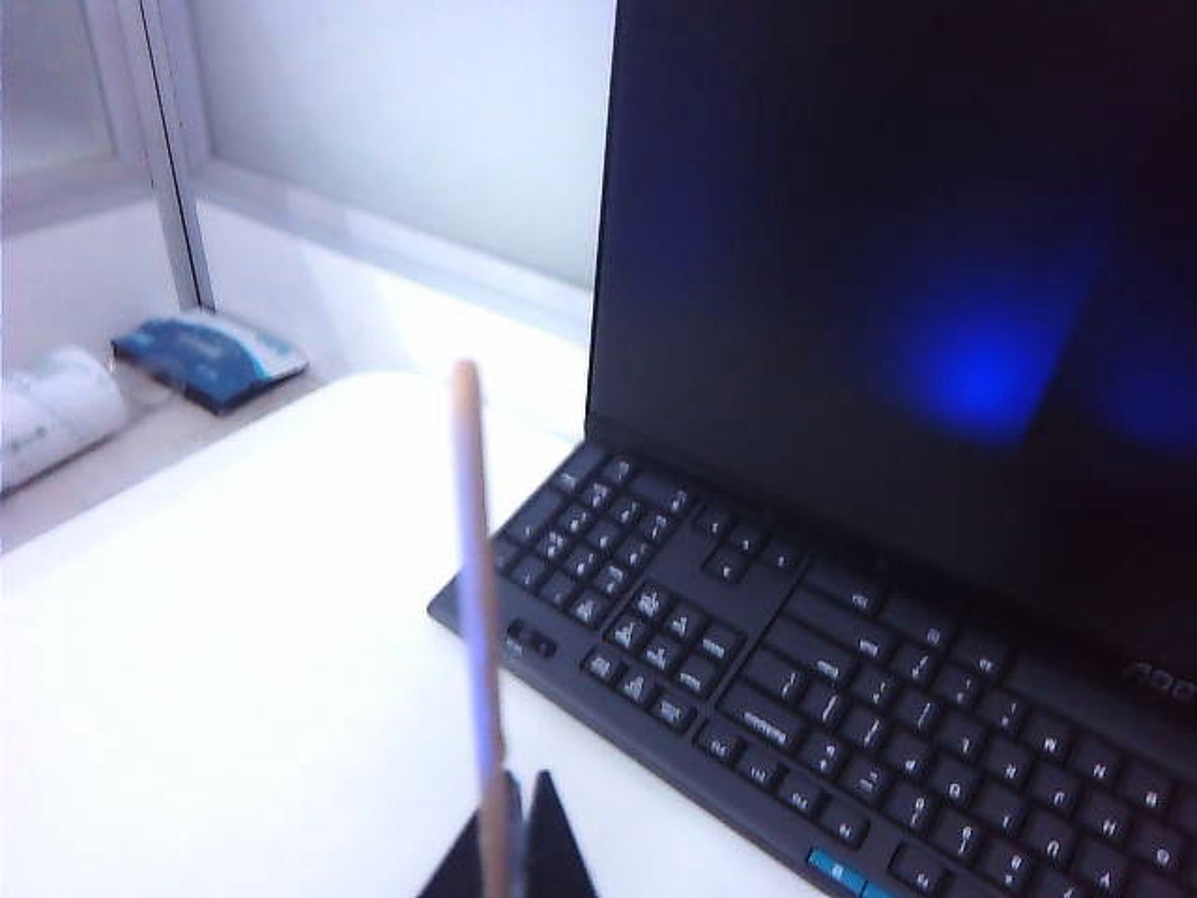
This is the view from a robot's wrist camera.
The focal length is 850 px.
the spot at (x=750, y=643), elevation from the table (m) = 0.037
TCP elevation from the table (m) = 0.250
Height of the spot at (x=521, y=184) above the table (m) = 0.156
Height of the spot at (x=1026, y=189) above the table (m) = 0.254
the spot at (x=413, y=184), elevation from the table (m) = 0.133
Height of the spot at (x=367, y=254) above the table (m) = 0.076
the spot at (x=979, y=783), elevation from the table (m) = 0.038
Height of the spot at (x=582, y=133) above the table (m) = 0.197
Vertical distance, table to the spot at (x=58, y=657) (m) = 0.000
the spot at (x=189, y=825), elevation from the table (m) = 0.000
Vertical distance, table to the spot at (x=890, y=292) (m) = 0.205
